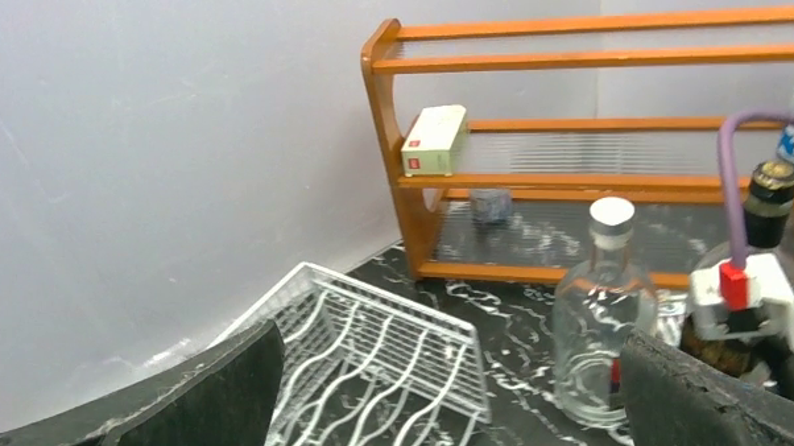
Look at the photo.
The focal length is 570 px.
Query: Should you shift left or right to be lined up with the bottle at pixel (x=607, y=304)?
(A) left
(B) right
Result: (B) right
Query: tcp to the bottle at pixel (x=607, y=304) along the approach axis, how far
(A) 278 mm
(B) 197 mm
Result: (B) 197 mm
